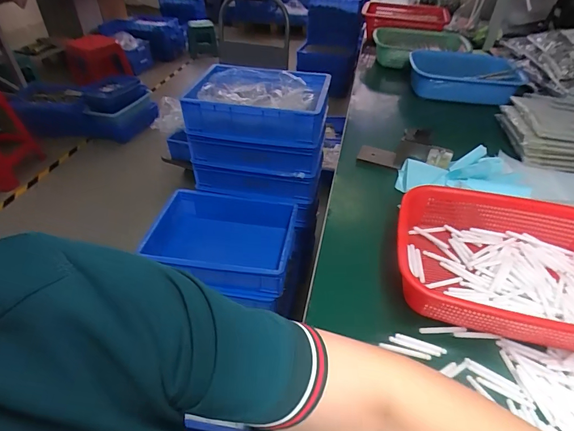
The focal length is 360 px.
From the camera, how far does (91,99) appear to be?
210.9 cm

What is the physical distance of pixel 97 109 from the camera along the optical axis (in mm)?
2093

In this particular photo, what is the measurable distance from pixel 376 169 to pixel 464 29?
0.977m

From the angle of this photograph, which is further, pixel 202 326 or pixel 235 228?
pixel 235 228

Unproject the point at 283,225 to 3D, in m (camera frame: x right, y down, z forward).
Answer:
(-0.012, 0.033, 1.191)

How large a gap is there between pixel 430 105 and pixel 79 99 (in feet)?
6.636

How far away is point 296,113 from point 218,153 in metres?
0.282

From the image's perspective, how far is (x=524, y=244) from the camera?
1.710ft

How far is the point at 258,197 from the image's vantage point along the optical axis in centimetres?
116.3

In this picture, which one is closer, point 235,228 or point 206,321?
point 206,321

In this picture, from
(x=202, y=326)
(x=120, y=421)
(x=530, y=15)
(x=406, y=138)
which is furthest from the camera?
(x=530, y=15)

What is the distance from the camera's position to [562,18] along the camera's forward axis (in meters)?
1.160

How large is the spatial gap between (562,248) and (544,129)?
0.296 m

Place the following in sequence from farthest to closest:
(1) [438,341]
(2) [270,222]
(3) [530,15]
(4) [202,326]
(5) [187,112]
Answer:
(3) [530,15], (2) [270,222], (5) [187,112], (1) [438,341], (4) [202,326]

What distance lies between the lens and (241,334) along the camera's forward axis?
0.771ft

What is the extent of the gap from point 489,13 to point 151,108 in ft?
6.198

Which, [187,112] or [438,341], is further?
[187,112]

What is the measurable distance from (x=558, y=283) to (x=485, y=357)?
15.8 cm

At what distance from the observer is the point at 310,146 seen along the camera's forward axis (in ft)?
3.324

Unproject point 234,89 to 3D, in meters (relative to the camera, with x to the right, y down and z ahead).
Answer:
(-0.165, -0.395, 1.127)

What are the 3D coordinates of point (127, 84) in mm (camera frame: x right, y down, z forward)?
(-981, -807, 2204)

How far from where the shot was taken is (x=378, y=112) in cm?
95.2

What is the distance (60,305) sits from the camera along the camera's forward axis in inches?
6.56
